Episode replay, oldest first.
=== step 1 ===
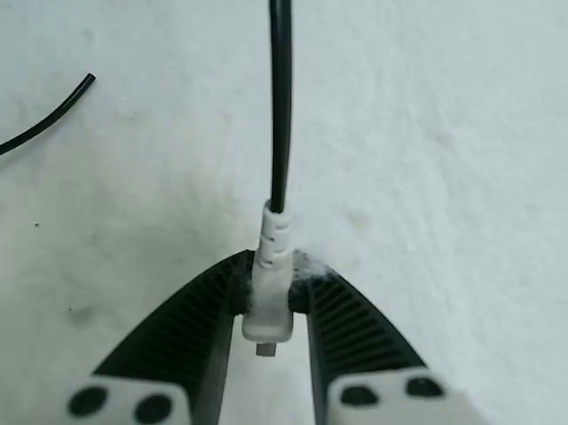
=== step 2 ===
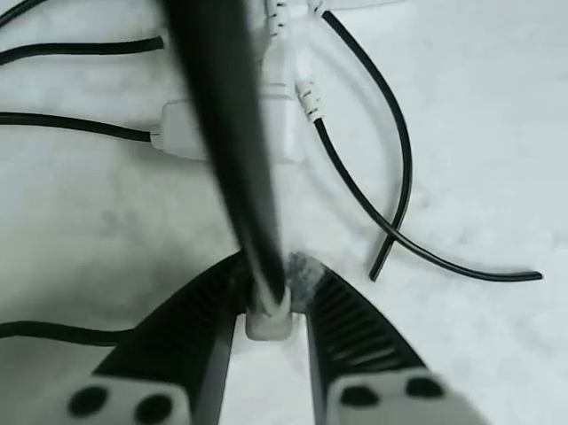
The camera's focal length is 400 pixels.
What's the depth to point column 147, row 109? 165mm.
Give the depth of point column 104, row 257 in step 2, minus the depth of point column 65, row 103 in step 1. -27mm.
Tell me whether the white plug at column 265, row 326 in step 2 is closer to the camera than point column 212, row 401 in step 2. No.
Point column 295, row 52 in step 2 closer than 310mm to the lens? Yes.
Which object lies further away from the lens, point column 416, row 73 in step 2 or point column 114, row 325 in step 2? Point column 416, row 73 in step 2.
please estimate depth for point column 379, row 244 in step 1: 170mm.
